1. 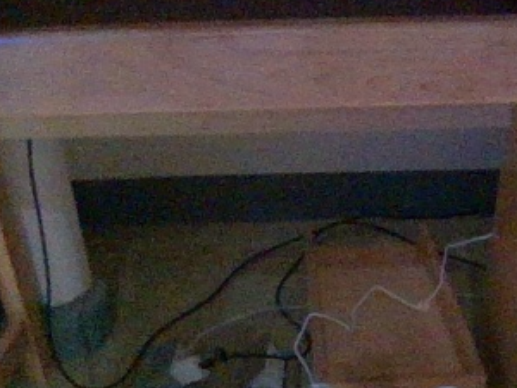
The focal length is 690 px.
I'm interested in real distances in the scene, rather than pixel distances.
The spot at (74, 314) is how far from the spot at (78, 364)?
93 mm

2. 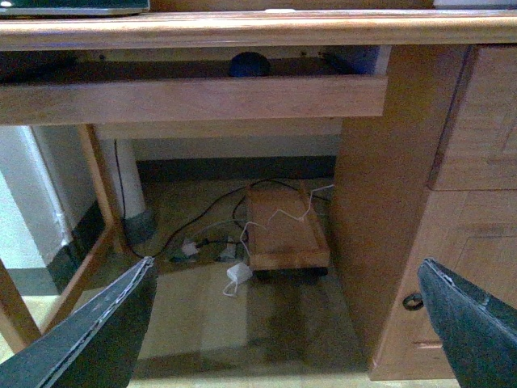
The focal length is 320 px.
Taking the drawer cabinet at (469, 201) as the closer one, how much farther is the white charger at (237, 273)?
560 mm

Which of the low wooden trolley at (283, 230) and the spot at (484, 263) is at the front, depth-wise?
the spot at (484, 263)

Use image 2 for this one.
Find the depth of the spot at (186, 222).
1355 mm

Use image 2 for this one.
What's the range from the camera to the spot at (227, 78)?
374 mm

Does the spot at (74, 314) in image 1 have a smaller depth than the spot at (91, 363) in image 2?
no

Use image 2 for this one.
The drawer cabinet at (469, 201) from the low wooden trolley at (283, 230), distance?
719 mm

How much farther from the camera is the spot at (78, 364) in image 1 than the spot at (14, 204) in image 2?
409 mm

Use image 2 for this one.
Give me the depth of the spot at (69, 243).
1051 mm

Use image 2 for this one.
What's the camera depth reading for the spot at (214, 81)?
366 mm

